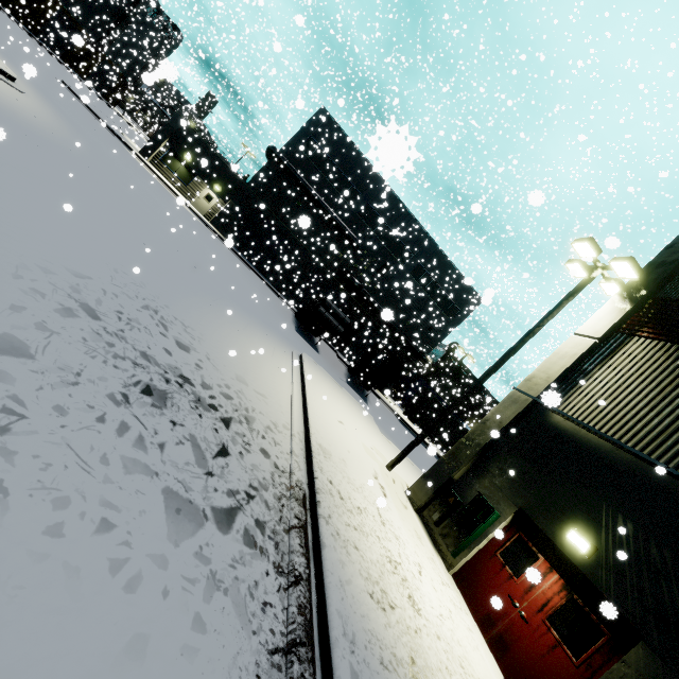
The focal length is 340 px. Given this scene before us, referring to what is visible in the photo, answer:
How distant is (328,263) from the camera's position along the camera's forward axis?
34.0 meters

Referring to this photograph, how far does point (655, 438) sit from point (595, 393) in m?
1.91

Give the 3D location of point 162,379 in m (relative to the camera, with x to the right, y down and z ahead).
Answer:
(-2.81, 0.63, 5.41)

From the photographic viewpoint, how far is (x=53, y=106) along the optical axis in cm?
1630

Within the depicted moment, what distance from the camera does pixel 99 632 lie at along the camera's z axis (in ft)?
7.63

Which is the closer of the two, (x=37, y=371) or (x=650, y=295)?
(x=37, y=371)

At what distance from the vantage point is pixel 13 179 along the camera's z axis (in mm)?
6719

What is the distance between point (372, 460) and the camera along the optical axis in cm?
1095

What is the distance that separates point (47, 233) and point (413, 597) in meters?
9.07

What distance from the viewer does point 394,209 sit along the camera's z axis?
33844mm

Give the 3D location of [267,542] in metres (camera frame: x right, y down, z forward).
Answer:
(-0.92, 2.62, 4.38)

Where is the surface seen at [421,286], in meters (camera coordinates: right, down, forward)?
(8.68, -5.54, 35.84)

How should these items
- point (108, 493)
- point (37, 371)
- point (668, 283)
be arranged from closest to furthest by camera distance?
point (108, 493) < point (37, 371) < point (668, 283)

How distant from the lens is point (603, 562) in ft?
20.6

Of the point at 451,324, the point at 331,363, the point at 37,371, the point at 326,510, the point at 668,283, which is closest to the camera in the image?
the point at 37,371

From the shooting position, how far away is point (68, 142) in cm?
1295

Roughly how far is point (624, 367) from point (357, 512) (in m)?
7.88

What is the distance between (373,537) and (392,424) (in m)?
19.1

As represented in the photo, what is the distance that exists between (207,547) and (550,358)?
35.7ft

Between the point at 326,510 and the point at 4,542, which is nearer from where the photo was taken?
the point at 4,542

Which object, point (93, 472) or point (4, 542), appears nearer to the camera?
point (4, 542)

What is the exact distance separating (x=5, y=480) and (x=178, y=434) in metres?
2.11

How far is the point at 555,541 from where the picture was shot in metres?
7.10
